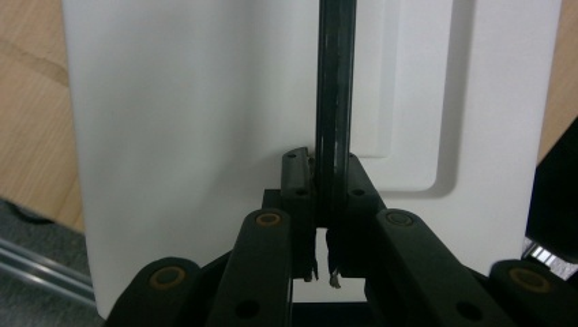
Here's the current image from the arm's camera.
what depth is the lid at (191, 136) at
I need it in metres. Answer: 0.143
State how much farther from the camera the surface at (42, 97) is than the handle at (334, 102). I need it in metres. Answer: 0.080
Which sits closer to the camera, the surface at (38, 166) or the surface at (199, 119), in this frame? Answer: surface at (199, 119)
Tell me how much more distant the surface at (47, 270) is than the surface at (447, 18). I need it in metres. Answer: 0.653
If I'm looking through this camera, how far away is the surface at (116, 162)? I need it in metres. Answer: 0.148
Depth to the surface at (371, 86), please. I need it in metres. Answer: 0.148
